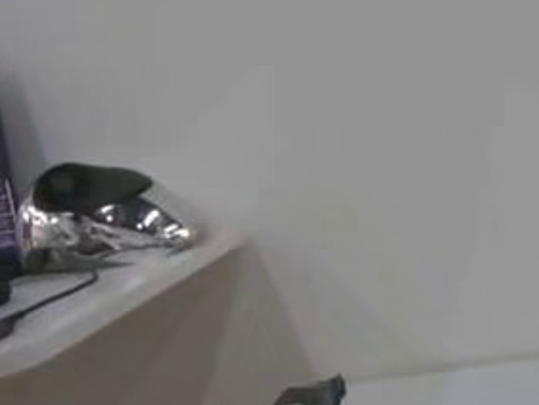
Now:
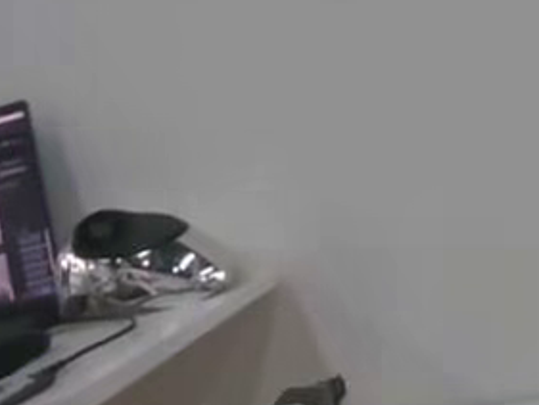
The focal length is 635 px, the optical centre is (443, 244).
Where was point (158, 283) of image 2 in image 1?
[121, 238]
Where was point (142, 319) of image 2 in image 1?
[105, 273]
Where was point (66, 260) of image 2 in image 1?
[27, 212]
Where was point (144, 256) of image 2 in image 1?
[108, 211]
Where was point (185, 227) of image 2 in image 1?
[149, 183]
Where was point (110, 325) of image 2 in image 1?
[72, 278]
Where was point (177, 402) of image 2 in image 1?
[140, 356]
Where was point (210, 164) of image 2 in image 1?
[176, 120]
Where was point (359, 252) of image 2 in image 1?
[325, 214]
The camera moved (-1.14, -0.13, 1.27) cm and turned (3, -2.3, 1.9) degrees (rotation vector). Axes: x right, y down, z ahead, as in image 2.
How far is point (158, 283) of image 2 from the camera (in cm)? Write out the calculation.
Match in image 1: (121, 238)
Lens distortion: small
Without the rotation = (121, 238) rotated by (-3, 2.3, -1.9) degrees = (153, 281)
Parallax in x = 153 − 158 = -5 px, too small to triangulate
Depth by eye ≈ 68.2 cm
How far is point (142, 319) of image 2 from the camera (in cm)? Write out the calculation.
Match in image 1: (105, 273)
Lens distortion: small
Without the rotation = (105, 273) rotated by (-3, 2.3, -1.9) degrees = (137, 316)
Parallax in x = 137 − 142 = -5 px, too small to triangulate
Depth by eye ≈ 60.2 cm
